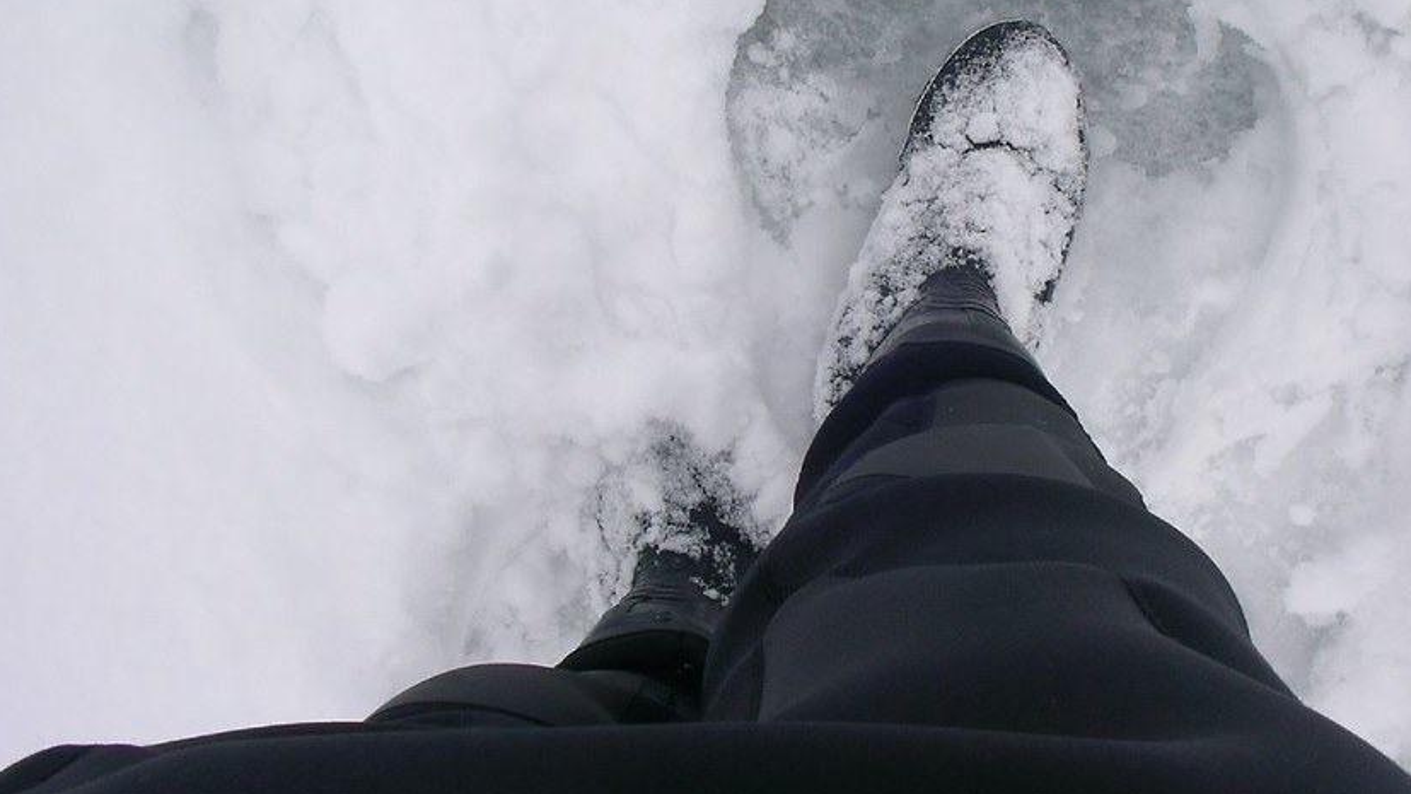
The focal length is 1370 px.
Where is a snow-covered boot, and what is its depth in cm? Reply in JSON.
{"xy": [971, 192], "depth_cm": 92.9}
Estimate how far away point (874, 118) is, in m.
0.963
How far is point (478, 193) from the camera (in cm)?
76.4
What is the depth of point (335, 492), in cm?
76.3
